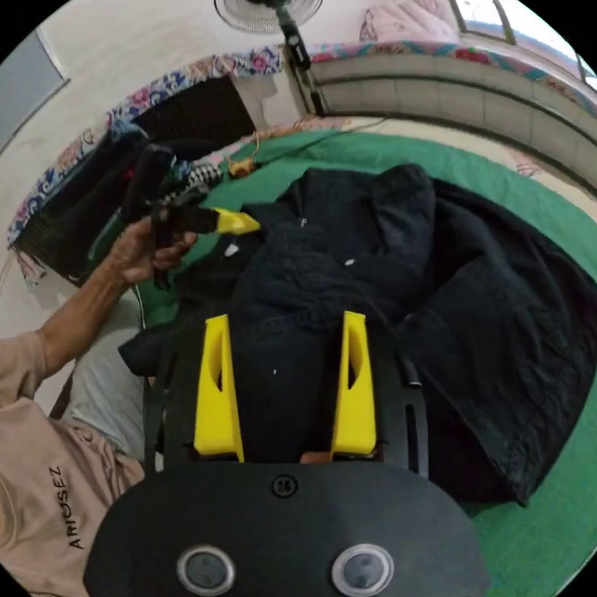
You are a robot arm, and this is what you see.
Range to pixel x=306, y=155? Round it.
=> approx. 52 cm
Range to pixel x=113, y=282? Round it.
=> approx. 25 cm
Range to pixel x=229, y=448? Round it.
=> approx. 5 cm
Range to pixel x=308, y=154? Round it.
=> approx. 52 cm
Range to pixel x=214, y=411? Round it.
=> approx. 6 cm
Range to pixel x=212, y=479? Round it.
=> approx. 4 cm
